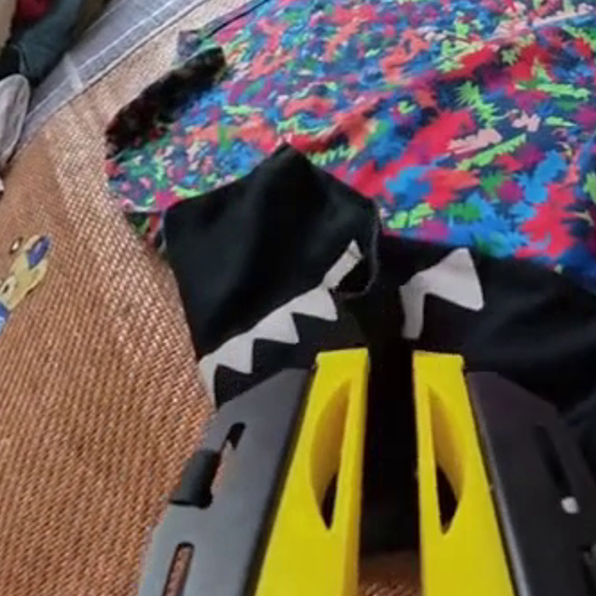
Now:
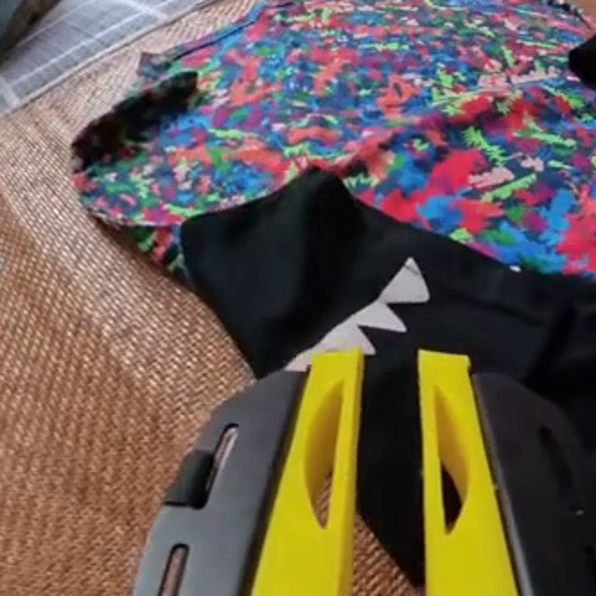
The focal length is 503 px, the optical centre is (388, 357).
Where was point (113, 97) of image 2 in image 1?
[152, 78]
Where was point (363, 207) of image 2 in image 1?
[332, 183]
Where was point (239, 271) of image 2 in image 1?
[204, 255]
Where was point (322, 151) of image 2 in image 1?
[310, 124]
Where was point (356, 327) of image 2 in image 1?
[289, 314]
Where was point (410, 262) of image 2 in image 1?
[352, 245]
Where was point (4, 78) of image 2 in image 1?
[74, 62]
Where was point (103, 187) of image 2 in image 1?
[128, 171]
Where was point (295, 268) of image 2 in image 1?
[246, 254]
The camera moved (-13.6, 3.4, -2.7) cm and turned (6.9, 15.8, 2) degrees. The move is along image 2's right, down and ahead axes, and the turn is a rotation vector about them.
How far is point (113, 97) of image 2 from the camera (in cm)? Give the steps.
In image 1: (152, 78)
Lens distortion: too large to triangulate
Depth by eye ~ 56.9 cm
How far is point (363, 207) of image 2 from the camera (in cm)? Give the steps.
In image 1: (332, 183)
Lens distortion: small
Corrected for the turn = (332, 183) rotated by (-6.9, -15.8, -2) degrees = (182, 243)
Disparity in x = 182 - 363 = -181 px
Pixels from centre = 182 - 388 = -206 px
Depth = (focal length * move right - pixels from centre * move ahead) / disparity = (503 * (-13.6) - (-206) * (-2.7)) / (-181) = (-6840.8 - 556.2) / (-181) = -7397 / (-181) = 40.9 cm
